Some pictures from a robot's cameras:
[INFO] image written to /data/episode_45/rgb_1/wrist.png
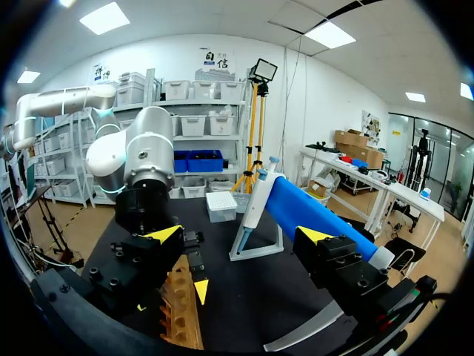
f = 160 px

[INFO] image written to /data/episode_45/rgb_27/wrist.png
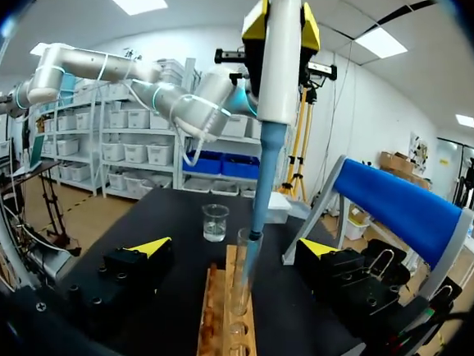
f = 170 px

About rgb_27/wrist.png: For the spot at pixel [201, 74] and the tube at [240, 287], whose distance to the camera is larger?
The spot at pixel [201, 74]
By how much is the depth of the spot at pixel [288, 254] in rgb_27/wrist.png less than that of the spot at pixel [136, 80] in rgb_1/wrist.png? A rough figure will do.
1.0 m
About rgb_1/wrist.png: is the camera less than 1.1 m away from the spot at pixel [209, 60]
No
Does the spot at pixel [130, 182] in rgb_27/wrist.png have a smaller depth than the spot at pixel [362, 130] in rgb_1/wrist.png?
Yes
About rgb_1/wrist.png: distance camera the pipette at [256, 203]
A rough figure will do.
0.3 m
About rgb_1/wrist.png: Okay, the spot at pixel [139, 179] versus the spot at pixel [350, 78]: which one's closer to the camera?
The spot at pixel [139, 179]
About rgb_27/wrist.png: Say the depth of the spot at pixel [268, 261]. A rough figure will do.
0.4 m
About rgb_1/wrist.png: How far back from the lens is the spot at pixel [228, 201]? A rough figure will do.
0.6 m
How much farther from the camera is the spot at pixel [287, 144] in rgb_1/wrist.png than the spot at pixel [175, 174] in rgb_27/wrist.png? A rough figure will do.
0.8 m
